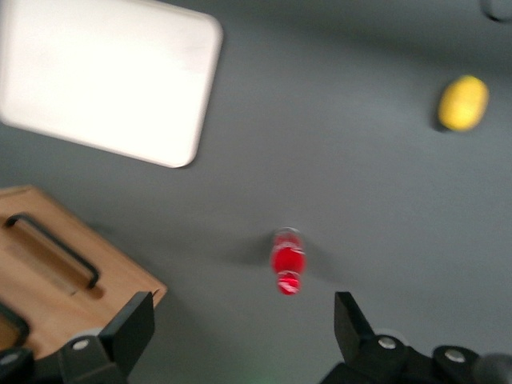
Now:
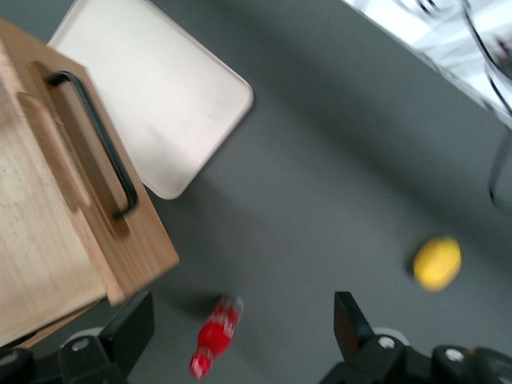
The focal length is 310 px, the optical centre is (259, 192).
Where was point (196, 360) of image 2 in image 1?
[283, 282]
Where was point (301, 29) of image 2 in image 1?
out of view
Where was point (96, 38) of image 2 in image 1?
[40, 41]
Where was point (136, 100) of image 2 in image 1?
[109, 84]
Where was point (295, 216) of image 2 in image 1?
[310, 124]
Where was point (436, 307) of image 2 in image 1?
[478, 149]
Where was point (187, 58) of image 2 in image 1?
[138, 18]
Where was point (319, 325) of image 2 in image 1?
[376, 216]
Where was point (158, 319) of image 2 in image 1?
[227, 280]
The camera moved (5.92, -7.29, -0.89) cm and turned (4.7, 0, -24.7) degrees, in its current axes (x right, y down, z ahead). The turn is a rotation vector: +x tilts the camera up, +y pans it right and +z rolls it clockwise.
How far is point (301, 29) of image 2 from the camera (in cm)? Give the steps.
Same point in image 1: out of view, so can't triangulate
Depth ≈ 54.9 cm
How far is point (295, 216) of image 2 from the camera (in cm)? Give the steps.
Same point in image 1: (310, 124)
Lens distortion: small
Corrected for the turn = (310, 124) rotated by (-4.7, 0, 24.7) degrees = (328, 177)
Disparity in y = 177 − 216 = -39 px
Pixels from centre = 177 − 192 = -15 px
Depth = (focal length × move down − pixels from centre × move ahead) / disparity = (310 × (-7.29) − (-15) × (-0.89)) / (-39) = (-2259.9 − 13.35) / (-39) = -2273.25 / (-39) = 58.3 cm
